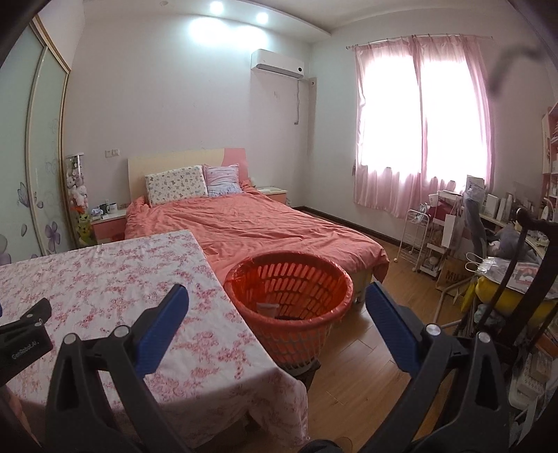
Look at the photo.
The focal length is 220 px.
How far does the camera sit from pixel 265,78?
254.5 cm
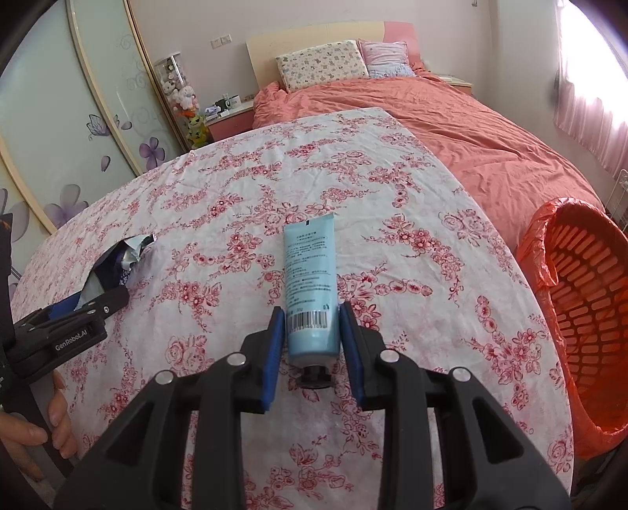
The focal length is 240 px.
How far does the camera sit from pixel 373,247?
15.3 cm
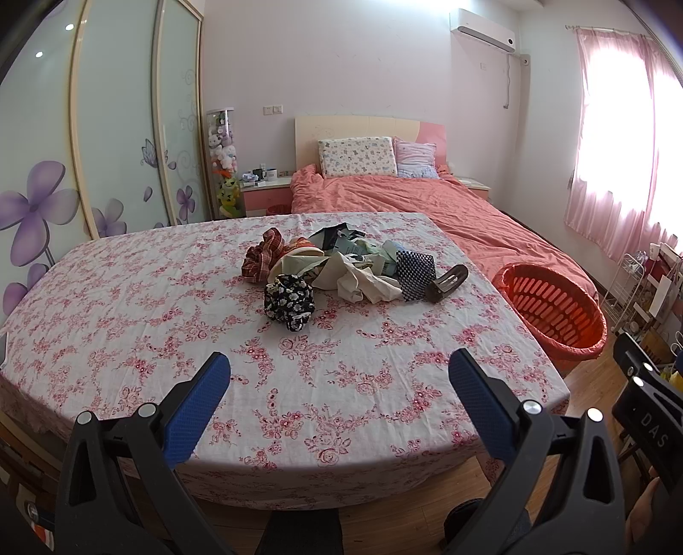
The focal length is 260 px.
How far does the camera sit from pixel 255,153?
216.9 cm
